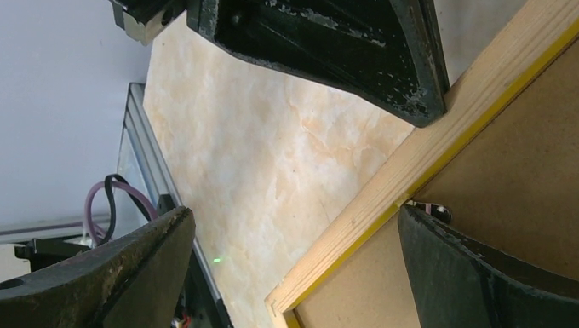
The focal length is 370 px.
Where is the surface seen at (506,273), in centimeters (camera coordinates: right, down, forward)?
(4.9, 2.5, 8.0)

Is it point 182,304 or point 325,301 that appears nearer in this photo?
point 325,301

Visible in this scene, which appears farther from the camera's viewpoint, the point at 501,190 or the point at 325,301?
the point at 325,301

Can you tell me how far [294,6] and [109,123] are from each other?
1.784 feet

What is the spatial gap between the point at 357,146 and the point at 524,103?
85mm

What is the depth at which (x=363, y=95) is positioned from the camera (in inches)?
4.98

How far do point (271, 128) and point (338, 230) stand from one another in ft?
0.337

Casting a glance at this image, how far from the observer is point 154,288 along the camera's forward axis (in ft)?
0.360

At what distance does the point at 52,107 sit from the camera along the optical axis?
0.517 metres

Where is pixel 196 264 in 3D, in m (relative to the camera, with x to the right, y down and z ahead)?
(-0.090, 0.098, 0.362)

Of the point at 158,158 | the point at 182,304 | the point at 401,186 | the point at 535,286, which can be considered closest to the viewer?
the point at 535,286

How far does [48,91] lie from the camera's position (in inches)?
19.65

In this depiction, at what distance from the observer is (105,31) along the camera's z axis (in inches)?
18.85

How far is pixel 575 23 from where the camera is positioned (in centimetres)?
9.3

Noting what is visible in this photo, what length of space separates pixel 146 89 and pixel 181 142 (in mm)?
143

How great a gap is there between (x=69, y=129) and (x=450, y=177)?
0.567 meters

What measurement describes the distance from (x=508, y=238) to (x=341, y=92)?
10.8 centimetres

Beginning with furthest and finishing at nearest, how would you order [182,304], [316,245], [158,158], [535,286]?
[158,158] → [182,304] → [316,245] → [535,286]

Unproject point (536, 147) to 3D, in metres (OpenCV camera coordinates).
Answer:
(0.076, -0.005, 0.109)

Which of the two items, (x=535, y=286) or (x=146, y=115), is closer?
(x=535, y=286)

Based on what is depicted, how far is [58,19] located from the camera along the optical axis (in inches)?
17.58

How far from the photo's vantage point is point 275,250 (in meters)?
0.253

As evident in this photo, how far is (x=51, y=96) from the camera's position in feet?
1.658
